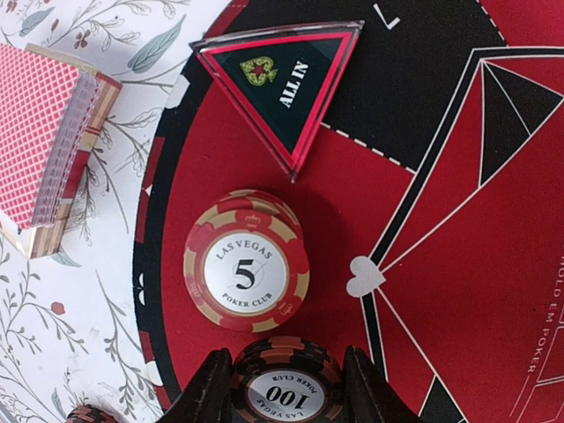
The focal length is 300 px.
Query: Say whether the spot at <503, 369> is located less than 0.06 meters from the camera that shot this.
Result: No.
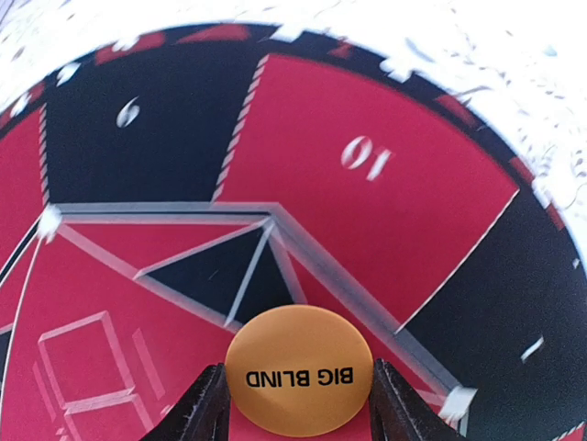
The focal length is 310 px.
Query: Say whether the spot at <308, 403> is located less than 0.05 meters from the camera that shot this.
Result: No.
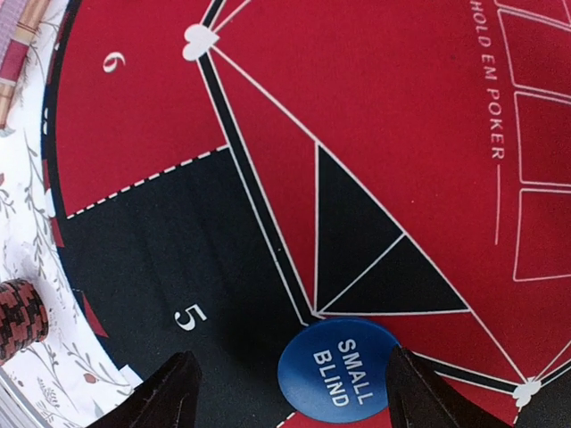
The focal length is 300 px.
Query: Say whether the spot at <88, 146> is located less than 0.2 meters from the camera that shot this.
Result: Yes.
